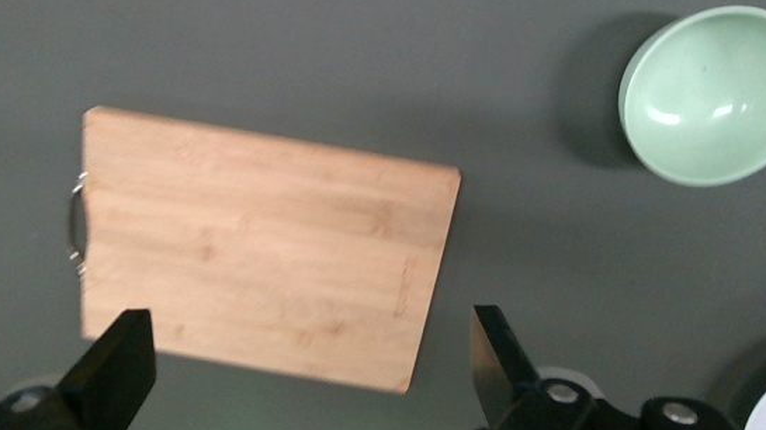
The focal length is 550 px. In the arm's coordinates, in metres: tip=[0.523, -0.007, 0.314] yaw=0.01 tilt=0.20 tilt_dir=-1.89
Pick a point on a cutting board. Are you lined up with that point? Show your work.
Cutting board: pixel (283, 256)
Going straight down, the gripper lands at: (359, 108)
Gap right in the image ≈ -0.070 m
Gap up in the image ≈ -0.137 m
Image right, in the arm's axes = (cos(yaw), sin(yaw)) = (cos(0.01), sin(0.01)) = (1.000, 0.010)
Image up, in the arm's axes = (-sin(yaw), cos(yaw)) = (-0.010, 1.000)
Move = gap right * image right + gap up * image up = -0.070 * (1.000, 0.010) + (-0.137) * (-0.010, 1.000) = (-0.069, -0.138) m
Target = tip + move = (0.523, -0.007) + (-0.069, -0.138) = (0.454, -0.145) m
Length of the move = sqrt((-0.069)^2 + (-0.138)^2) = 0.154 m
Lined up (within 0.02 m)? 0.154 >= 0.02, so no
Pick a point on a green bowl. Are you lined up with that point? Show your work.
Green bowl: pixel (707, 85)
Going straight down, the gripper lands at: (359, 108)
Gap right in the image ≈ 0.285 m
Gap up in the image ≈ 0.019 m
Image right, in the arm's axes = (cos(yaw), sin(yaw)) = (cos(0.01), sin(0.01)) = (1.000, 0.010)
Image up, in the arm's axes = (-sin(yaw), cos(yaw)) = (-0.010, 1.000)
Move = gap right * image right + gap up * image up = 0.285 * (1.000, 0.010) + 0.019 * (-0.010, 1.000) = (0.285, 0.022) m
Target = tip + move = (0.523, -0.007) + (0.285, 0.022) = (0.808, 0.015) m
Length of the move = sqrt(0.285^2 + 0.022^2) = 0.286 m
Lined up (within 0.02 m)? 0.286 >= 0.02, so no
